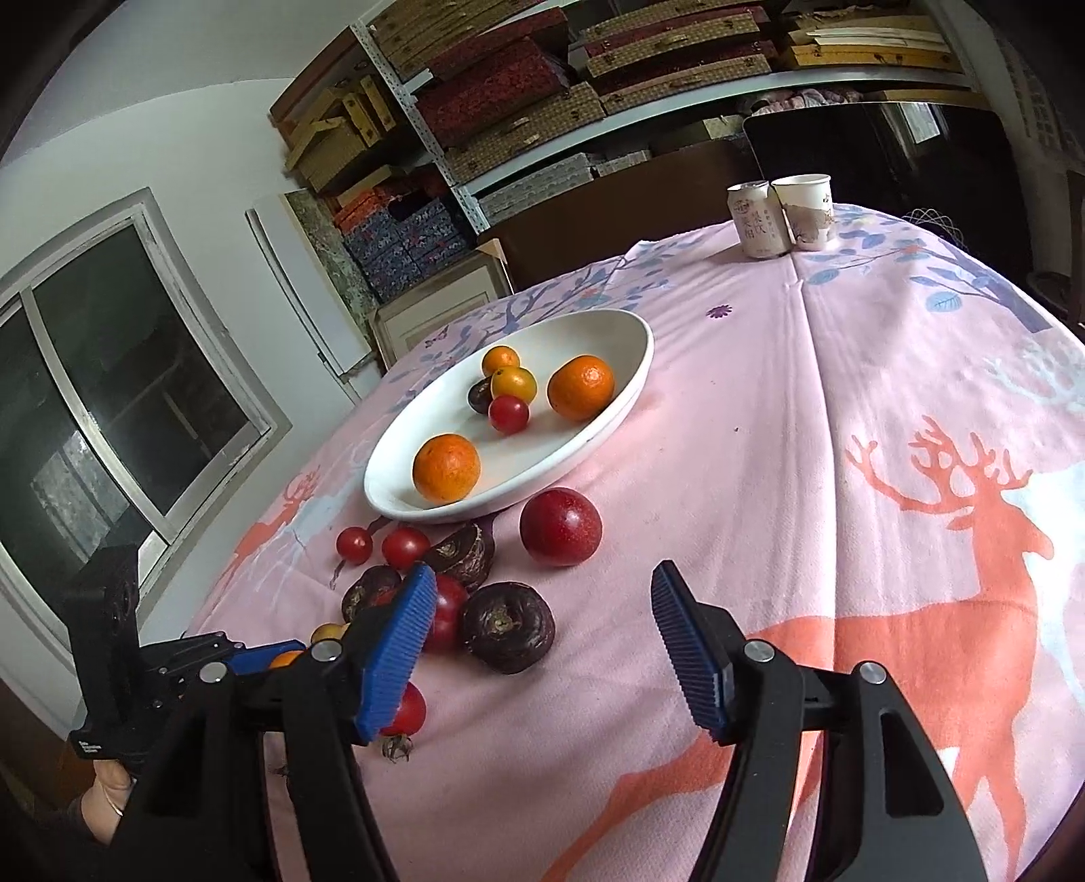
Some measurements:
Q: If the aim is to nudge the paper cup so it ends up nearer the dark fruit @ [509, 627], should the gripper contact the paper cup on its right or left side from the camera's perspective? Answer in JSON.
A: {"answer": "right"}
Q: If this photo were rotated 180 degrees, which would then sit nearer the top edge, the red plum or the paper cup? Answer in JSON.
A: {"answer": "the red plum"}
Q: If you trim the photo inward from its right edge, which gets cut off first, the dark fruit @ [509, 627] or the paper cup? Answer in JSON.
A: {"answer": "the paper cup"}
Q: In a depth map from this camera where larger values mean farther, would the paper cup have a larger value than the dark fruit @ [509, 627]? Answer in JSON.
A: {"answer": "yes"}
Q: A robot ignoring depth compares the image sizes of the dark fruit @ [509, 627] and the paper cup. Would it underestimate or overestimate the true size of the dark fruit @ [509, 627] relative to the paper cup? Answer in JSON.
A: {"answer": "overestimate"}
